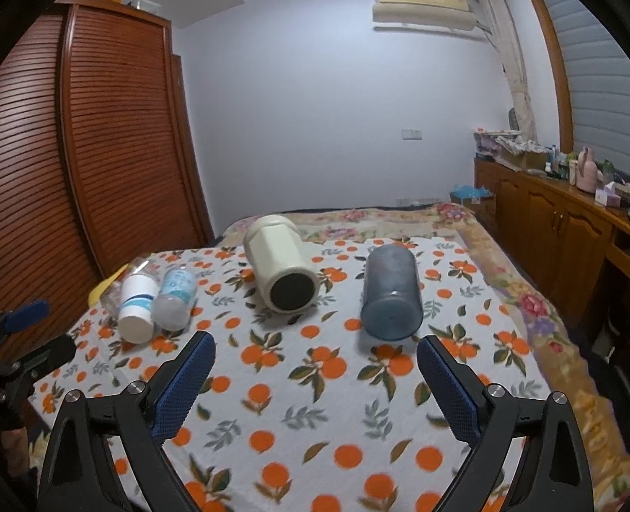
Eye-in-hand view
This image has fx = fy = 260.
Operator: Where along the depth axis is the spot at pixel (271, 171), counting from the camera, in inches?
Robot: 86.9 inches.
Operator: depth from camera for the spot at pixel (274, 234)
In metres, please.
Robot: 0.337 metres.
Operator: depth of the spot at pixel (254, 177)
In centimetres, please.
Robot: 225.2 centimetres.
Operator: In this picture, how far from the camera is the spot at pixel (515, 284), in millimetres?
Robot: 659 millimetres.
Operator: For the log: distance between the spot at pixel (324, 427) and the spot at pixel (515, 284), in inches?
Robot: 32.1 inches.
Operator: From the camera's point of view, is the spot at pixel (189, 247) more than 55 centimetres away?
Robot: Yes.
